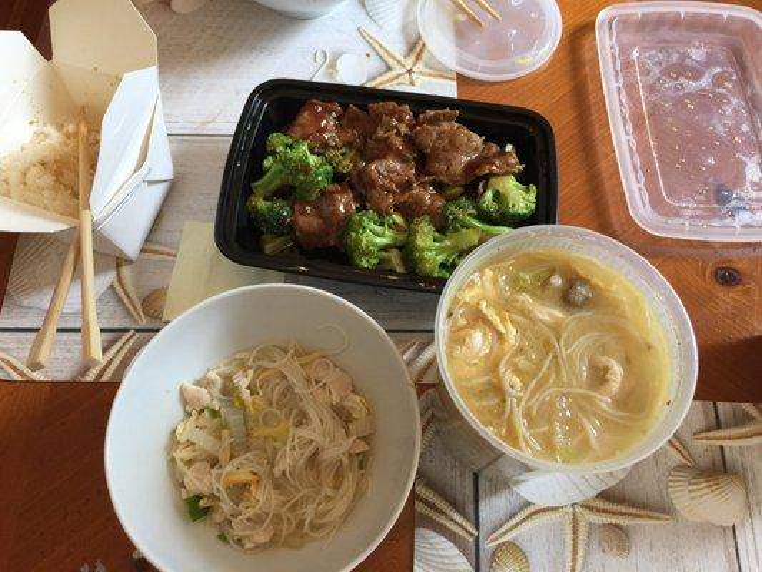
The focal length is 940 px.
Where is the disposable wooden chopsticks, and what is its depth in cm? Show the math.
Position in the image: (86, 253)
Edge pixels: (83, 107), (92, 365)
Apparent span = √((92 − 83)² + (365 − 107)²) = 258 px
True span ≈ 15.0 cm
Distance = focal length × true span / apparent span = 940 × 15.0 / 258 = 54.7 cm
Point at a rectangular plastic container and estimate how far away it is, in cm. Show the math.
Position in the image: (332, 260)
Edge pixels: (220, 192), (552, 143)
Apparent span = √((552 − 220)² + (192 − 143)²) = 336 px
True span ≈ 22.9 cm
Distance = focal length × true span / apparent span = 940 × 22.9 / 336 = 64.1 cm
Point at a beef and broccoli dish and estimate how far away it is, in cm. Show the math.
Position in the image: (385, 186)
Edge pixels: (256, 180), (533, 195)
Apparent span = √((533 − 256)² + (195 − 180)²) = 277 px
True span ≈ 18.6 cm
Distance = focal length × true span / apparent span = 940 × 18.6 / 277 = 63.1 cm
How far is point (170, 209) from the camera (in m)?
0.658
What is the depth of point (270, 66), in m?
0.720
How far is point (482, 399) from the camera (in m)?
0.514
